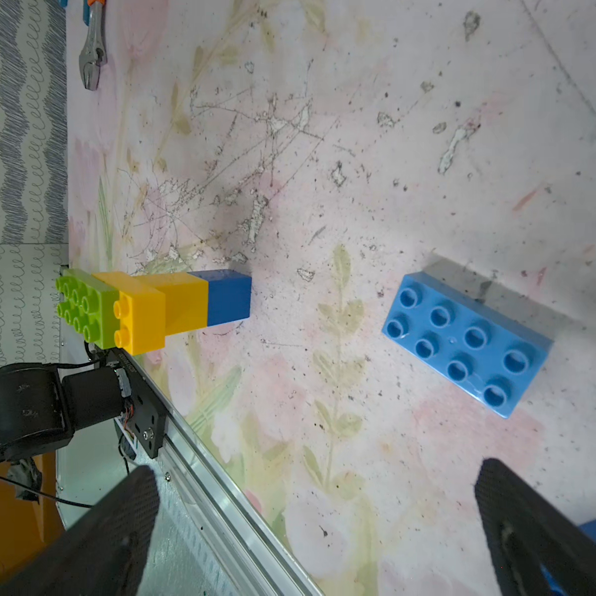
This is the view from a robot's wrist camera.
In standard image coordinates, is the x value of the blue brick near (x=491, y=354) less than half the image width? -> No.
If you flipped this picture across its horizontal axis, on which side of the blue brick near (x=491, y=354) would the yellow brick near (x=140, y=305) be: left or right? -> Left.
Measured horizontally, which side edge of the photo is a longer distance from the yellow brick near (x=140, y=305): right or left? -> Right.
